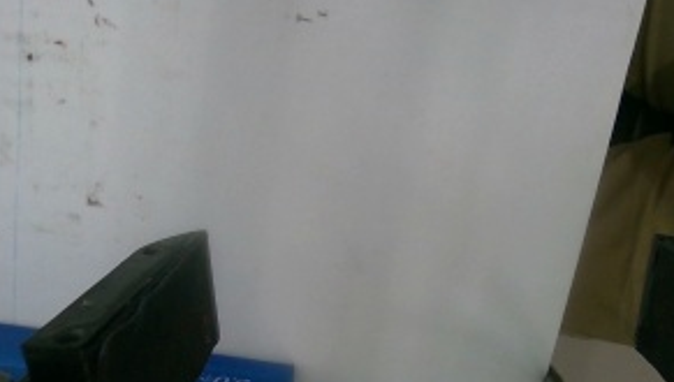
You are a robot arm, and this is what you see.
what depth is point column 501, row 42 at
0.246m
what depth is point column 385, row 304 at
0.269m
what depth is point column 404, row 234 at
0.263m
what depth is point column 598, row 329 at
0.368m
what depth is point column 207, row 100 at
0.262m
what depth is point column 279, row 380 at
0.261m
